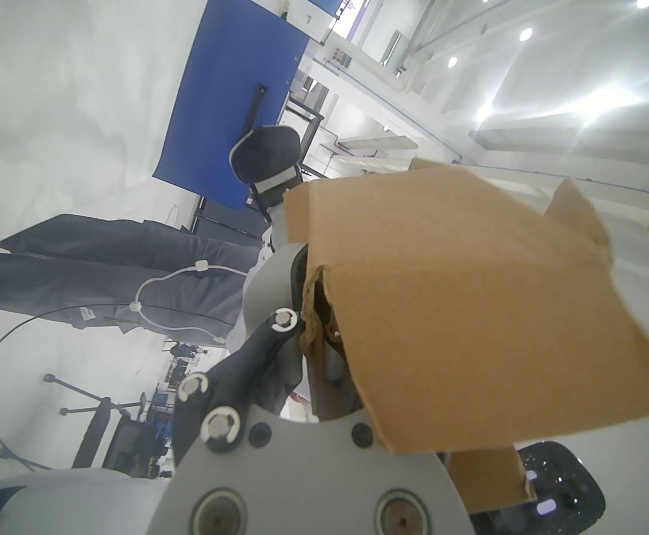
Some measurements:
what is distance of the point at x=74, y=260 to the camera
0.650 meters
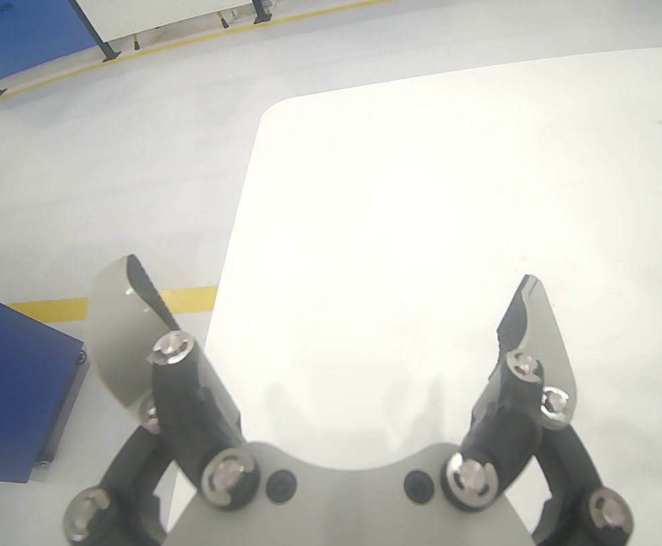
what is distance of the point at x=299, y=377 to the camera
0.282 meters
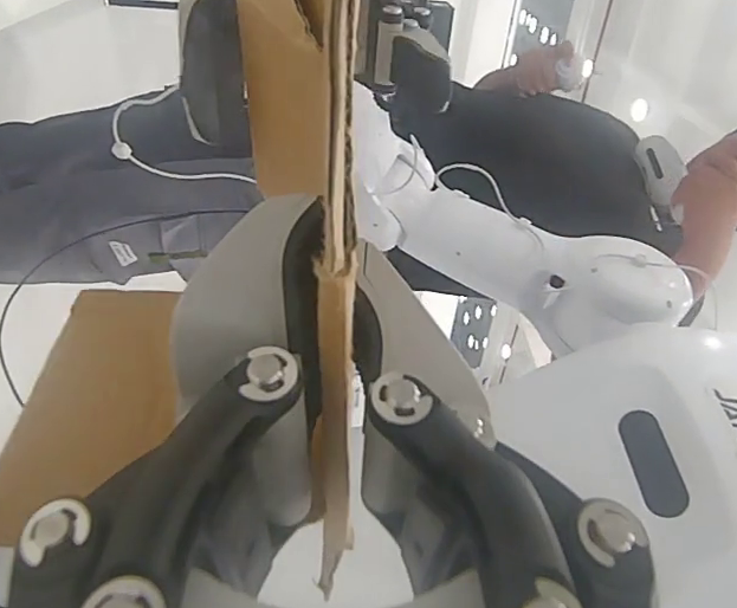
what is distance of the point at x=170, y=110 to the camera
0.986 meters
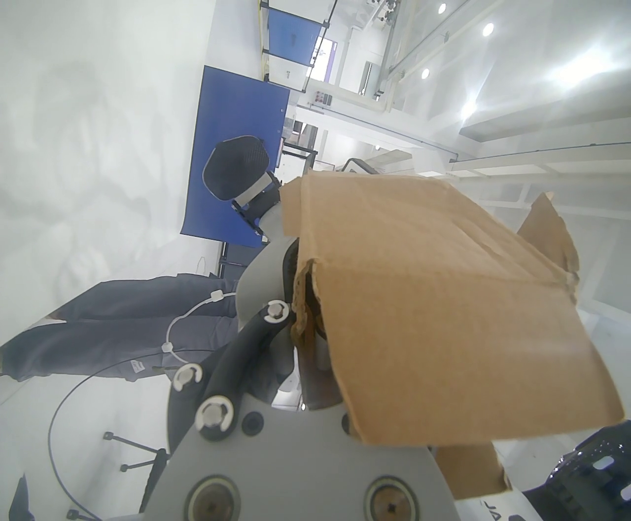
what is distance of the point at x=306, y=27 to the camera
3.603 meters
